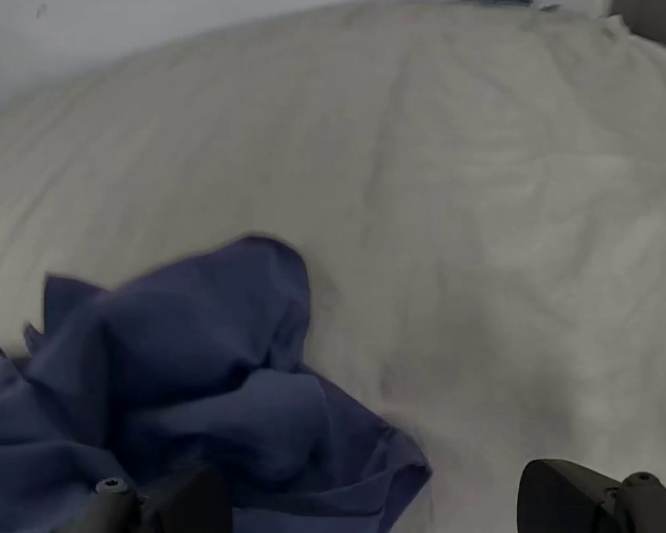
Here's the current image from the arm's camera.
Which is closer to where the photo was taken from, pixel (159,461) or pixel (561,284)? Pixel (159,461)
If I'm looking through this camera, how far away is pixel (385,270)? About 20.9 cm
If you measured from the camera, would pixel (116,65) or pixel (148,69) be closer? Pixel (148,69)
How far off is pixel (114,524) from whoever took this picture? About 4.3 cm
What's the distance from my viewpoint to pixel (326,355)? About 18.3 cm
